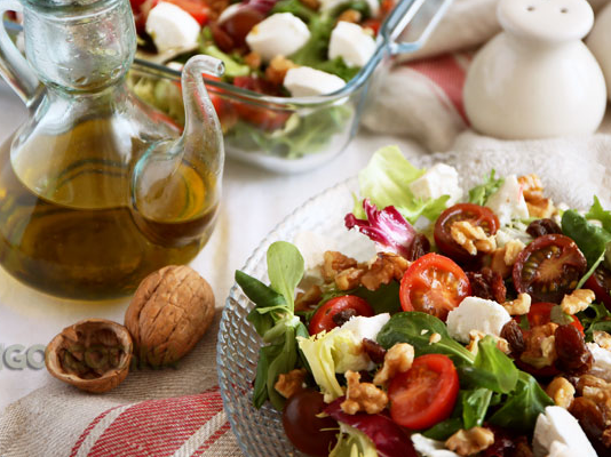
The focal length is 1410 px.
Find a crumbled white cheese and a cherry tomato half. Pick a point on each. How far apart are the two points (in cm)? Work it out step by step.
Crumbled white cheese: at (476, 318), depth ≈ 48.1 cm
Cherry tomato half: at (425, 392), depth ≈ 45.4 cm
Offset across the image ≈ 2.9 cm
Depth offset = 48.1 − 45.4 = 2.7 cm
Total distance = √(offset across the image² + depth offset²) = √(2.9² + 2.7²) = 4.0 cm
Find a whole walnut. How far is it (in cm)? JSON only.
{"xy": [169, 314], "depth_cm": 53.5}
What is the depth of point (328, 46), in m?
0.64
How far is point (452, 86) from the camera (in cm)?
68.3
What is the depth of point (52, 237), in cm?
54.3
